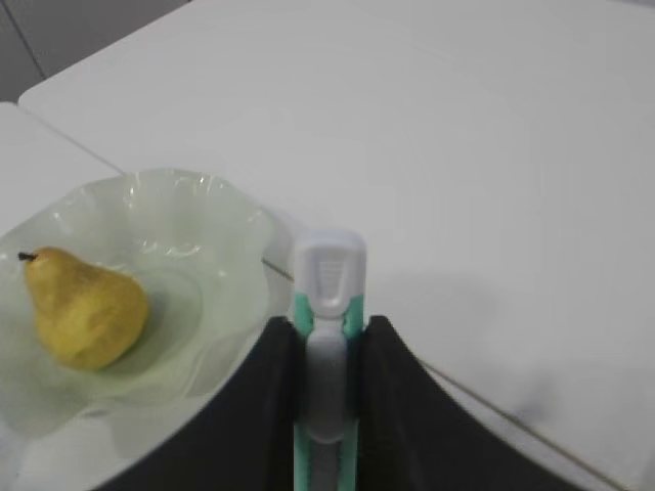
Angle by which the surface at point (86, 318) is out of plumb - 48°
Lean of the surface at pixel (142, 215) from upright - 37°
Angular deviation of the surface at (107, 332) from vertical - 22°
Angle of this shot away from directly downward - 41°
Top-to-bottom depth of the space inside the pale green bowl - 5.2 cm
